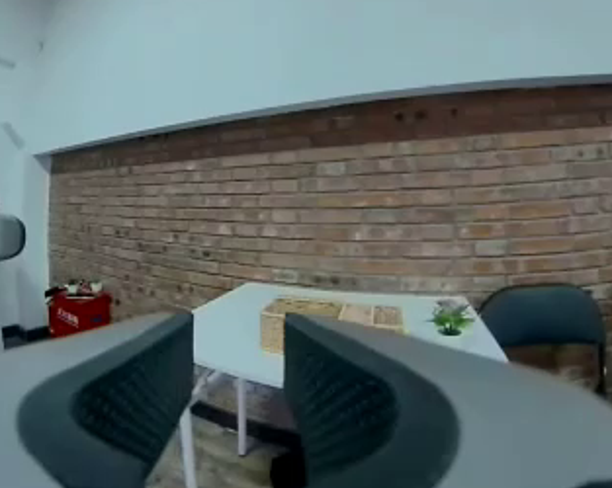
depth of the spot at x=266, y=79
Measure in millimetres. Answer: 936
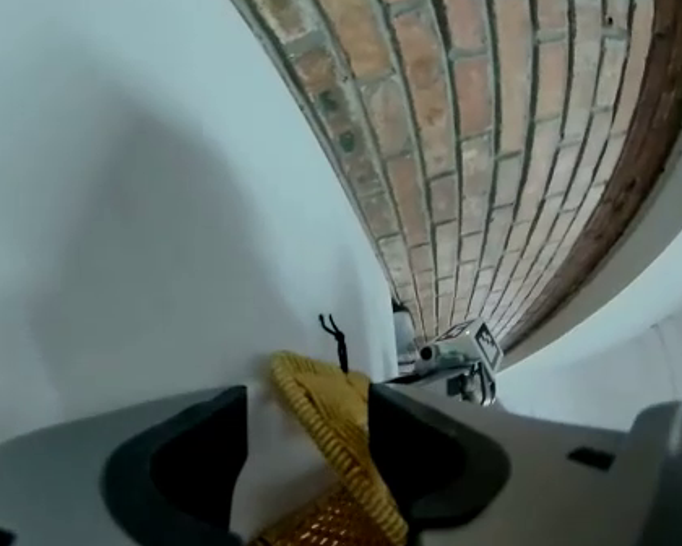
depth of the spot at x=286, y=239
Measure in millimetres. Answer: 185
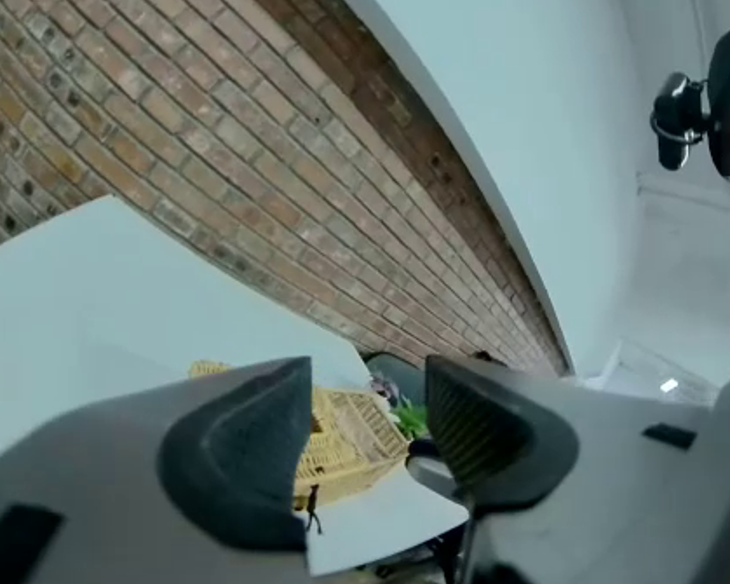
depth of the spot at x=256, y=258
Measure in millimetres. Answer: 626
